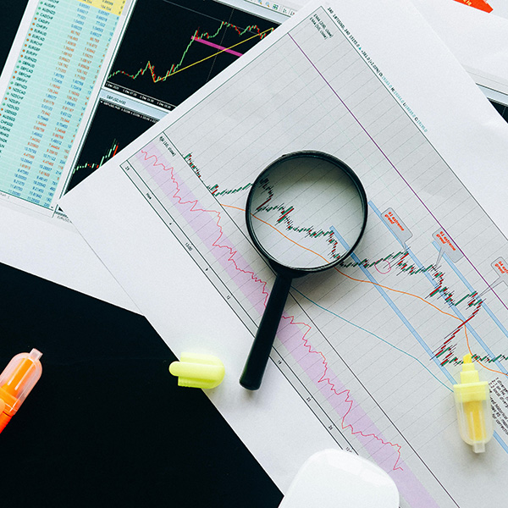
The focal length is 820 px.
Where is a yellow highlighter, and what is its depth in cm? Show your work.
Position in the image: (473, 407)
Endpoints: (466, 355), (479, 452)
Apparent size = sqrt((479 - 466)^2 + (452 - 355)^2) = 98 px
True size: about 5.4 cm
Distance from the camera = focal length * true size / apparent size = 820 * 5.4 / 98 = 45.2 cm
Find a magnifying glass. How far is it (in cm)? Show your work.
Position in the image: (299, 232)
Endpoints: (246, 388), (326, 154)
Apparent size = sqrt((326 - 246)^2 + (388 - 154)^2) = 247 px
True size: about 13.7 cm
Distance from the camera = focal length * true size / apparent size = 820 * 13.7 / 247 = 45.5 cm
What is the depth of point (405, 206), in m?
0.458
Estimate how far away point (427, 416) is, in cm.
45.7
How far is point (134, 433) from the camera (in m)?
0.472
